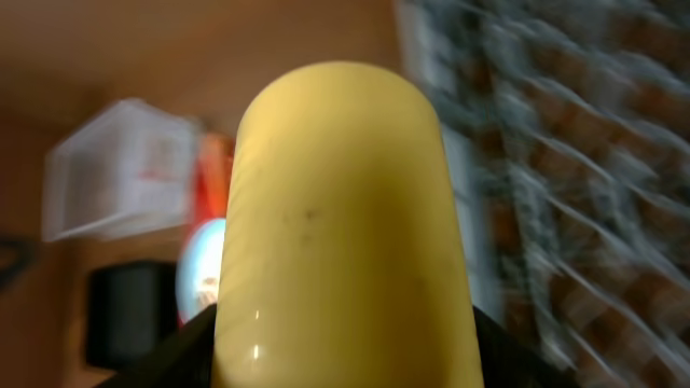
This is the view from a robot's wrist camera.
Q: how much behind pixel (343, 247) is pixel (604, 165)
A: 19.8 cm more distance.
Q: So how far is the cup at (340, 216) from pixel (212, 27)?
A: Estimated: 66.7 cm.
Q: Which is farther out, pixel (500, 155) or the cup at (340, 216)?
A: pixel (500, 155)
Q: how far away is pixel (55, 123) from the camera in this shot
A: I'd estimate 86.5 cm.
Q: Please verify whether the lens is less than 5 cm from pixel (417, 224). Yes or no?
A: no
Q: How much distance lies between pixel (343, 247) and pixel (55, 123), point to point?
A: Estimated: 108.7 cm.
